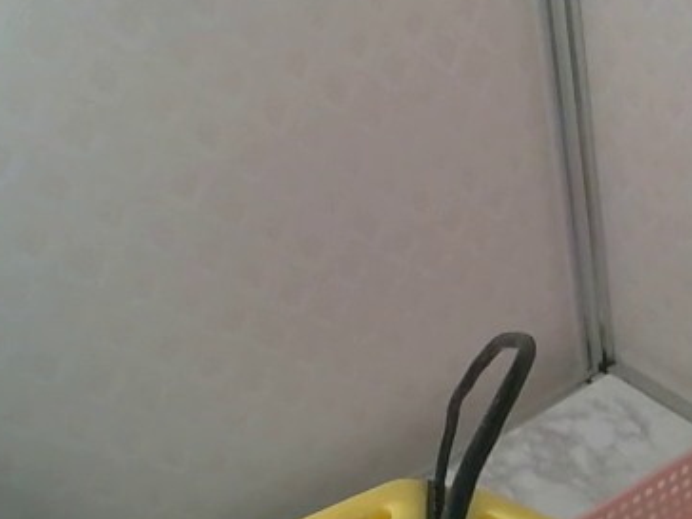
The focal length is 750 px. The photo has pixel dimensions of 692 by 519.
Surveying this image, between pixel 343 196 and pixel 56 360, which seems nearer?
pixel 56 360

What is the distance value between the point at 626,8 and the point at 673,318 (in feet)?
1.192

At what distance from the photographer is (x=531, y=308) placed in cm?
94.7

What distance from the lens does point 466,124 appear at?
31.95 inches

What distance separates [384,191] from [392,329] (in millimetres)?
166

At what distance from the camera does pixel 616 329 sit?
3.186 feet

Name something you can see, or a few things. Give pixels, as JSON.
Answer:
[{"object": "black cable", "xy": [478, 402]}]

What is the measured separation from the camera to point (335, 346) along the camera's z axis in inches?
32.79

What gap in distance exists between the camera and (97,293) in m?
0.699

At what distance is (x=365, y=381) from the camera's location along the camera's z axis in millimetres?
866

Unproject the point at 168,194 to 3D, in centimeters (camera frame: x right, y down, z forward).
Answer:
(-15.8, -5.9, 69.7)

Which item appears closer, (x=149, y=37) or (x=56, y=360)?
(x=149, y=37)

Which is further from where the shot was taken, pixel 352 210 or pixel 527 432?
pixel 527 432

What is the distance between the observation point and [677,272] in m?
0.811

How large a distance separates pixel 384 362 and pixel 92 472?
0.321 meters

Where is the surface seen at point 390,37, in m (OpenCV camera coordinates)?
(0.045, -0.221, 0.739)

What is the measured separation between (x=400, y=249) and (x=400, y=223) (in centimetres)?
3.1

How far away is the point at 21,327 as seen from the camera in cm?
68.1
